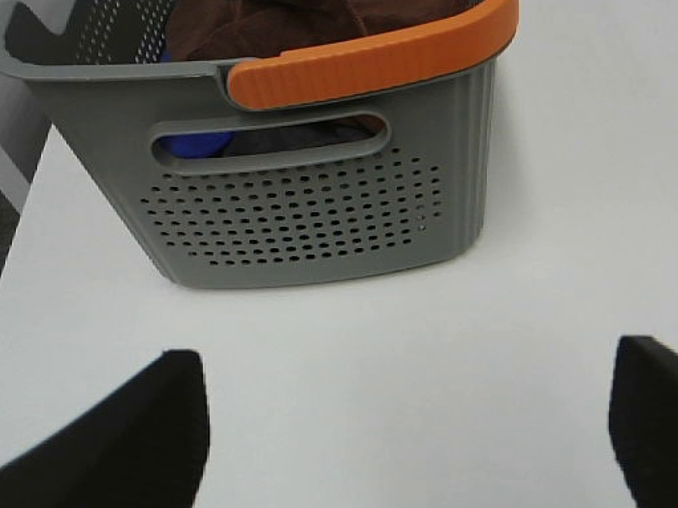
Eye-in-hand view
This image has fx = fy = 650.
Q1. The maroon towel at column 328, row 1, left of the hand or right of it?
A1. left

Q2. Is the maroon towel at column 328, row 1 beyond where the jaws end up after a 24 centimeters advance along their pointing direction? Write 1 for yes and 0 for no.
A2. 1

